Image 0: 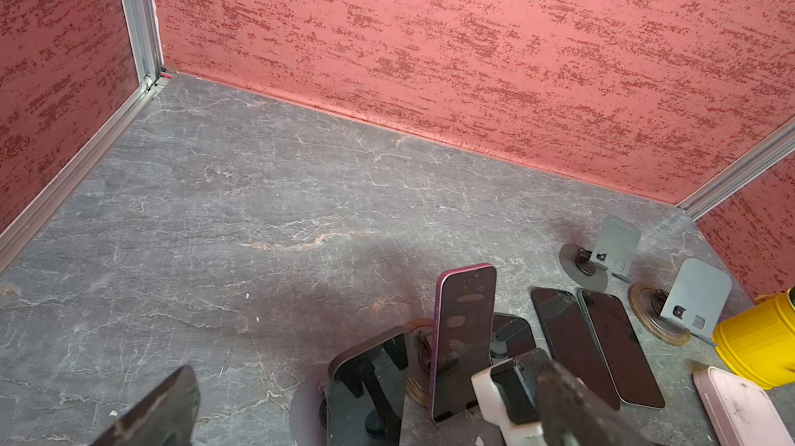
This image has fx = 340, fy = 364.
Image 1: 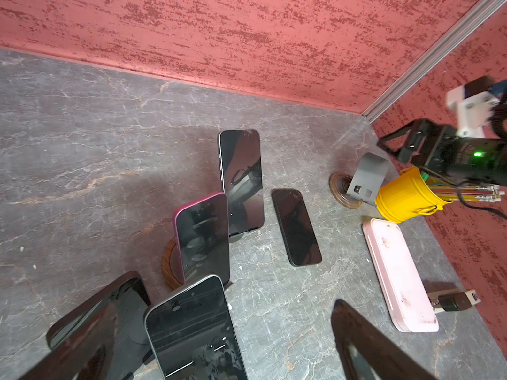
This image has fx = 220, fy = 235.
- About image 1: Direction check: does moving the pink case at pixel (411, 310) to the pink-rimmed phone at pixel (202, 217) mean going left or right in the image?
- Left
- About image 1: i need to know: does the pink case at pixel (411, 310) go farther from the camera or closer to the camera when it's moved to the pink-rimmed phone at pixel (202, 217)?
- Closer
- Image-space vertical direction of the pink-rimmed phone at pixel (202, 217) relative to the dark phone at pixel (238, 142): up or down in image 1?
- Down
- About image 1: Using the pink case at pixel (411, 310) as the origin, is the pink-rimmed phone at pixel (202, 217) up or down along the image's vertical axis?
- Up
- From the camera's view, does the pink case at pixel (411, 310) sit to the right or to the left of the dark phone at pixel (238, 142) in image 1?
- Right
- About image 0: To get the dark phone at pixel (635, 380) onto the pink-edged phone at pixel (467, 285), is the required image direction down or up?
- Up
